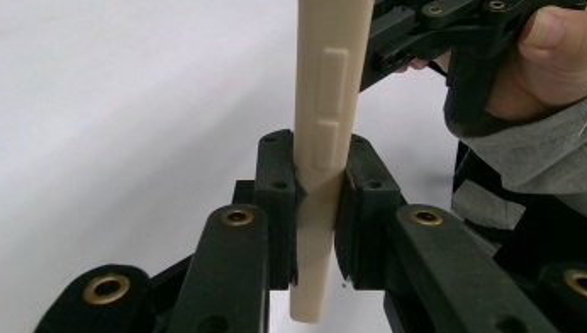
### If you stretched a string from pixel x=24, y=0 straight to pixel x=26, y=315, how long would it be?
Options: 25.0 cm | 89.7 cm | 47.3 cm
25.0 cm

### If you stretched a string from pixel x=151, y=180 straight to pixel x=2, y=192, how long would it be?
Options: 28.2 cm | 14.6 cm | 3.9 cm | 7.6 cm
7.6 cm

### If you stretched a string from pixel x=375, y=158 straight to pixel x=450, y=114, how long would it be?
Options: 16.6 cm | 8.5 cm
16.6 cm

